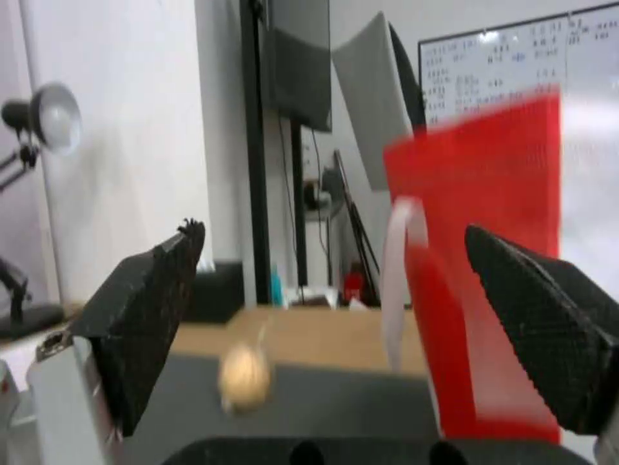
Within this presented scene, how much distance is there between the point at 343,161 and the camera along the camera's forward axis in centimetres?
297.7

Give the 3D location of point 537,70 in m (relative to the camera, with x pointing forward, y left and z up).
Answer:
(2.362, -1.733, 0.926)

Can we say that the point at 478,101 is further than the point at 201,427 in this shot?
Yes

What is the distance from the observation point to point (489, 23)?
95.43 inches

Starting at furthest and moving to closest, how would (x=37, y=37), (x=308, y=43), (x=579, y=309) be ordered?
(x=308, y=43) > (x=37, y=37) > (x=579, y=309)

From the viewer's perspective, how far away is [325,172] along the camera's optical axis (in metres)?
2.731

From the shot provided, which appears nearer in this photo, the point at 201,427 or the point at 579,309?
the point at 579,309

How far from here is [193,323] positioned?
29.86 inches

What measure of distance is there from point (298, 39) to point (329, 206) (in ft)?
3.728

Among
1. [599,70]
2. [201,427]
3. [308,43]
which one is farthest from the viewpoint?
[599,70]

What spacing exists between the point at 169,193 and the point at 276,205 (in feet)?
1.942

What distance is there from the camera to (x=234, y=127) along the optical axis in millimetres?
1004

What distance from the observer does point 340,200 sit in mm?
2676

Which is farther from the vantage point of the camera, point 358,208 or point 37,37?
point 358,208

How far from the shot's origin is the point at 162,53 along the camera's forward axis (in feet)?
2.746

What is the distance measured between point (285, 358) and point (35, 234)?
2.785 ft

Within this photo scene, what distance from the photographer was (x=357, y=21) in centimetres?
271.1

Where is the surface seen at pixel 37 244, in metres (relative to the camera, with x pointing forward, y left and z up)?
(0.924, 0.808, -0.025)

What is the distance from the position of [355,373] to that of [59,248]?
96.8 centimetres

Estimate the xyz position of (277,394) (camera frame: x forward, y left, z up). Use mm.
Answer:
(506, 52, -196)

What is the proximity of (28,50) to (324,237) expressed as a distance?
57.17 inches

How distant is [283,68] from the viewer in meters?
1.021

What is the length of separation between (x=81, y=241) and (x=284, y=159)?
864 millimetres
